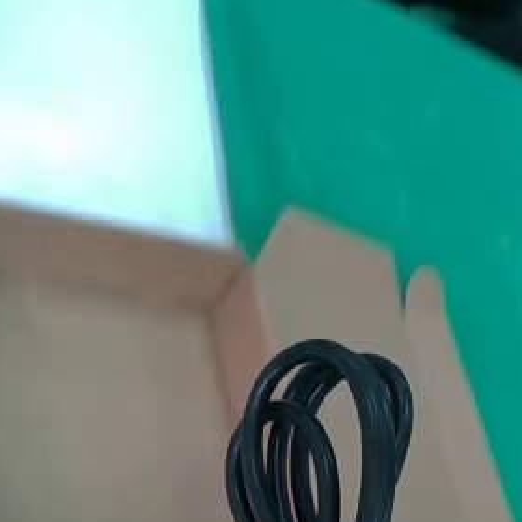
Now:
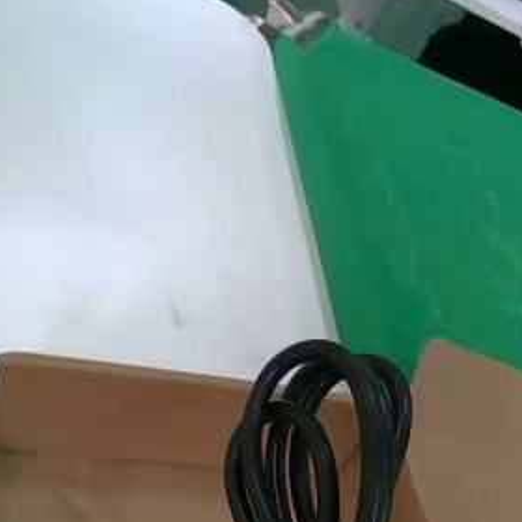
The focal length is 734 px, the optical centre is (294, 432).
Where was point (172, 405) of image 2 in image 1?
[93, 243]
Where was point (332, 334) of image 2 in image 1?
[225, 204]
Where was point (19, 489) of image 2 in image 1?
out of view
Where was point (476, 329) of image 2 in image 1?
[343, 208]
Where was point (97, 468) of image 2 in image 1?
[41, 286]
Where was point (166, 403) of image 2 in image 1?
[89, 241]
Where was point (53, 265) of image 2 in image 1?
[8, 137]
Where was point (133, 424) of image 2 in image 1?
[66, 255]
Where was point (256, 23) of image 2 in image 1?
out of view
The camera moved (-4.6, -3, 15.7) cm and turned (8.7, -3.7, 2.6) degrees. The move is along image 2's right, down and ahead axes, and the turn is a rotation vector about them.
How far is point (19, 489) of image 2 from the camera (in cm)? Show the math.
Match in image 1: out of view, so can't triangulate
Depth by eye ≈ 28.9 cm
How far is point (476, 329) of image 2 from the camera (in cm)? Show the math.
Match in image 1: (343, 208)
Lens distortion: small
Corrected for the turn = (343, 208) rotated by (-8.7, 3.7, -2.6) degrees = (381, 321)
Shift in x = 381 - 476 = -95 px
Pixels from centre = 381 - 294 = 87 px
Depth = (focal length × move right - pixels from centre × move ahead) / shift = (734 × (-4.6) - 87 × 15.7) / (-95) = (-3376.4 - 1365.9) / (-95) = -4742.3 / (-95) = 49.9 cm
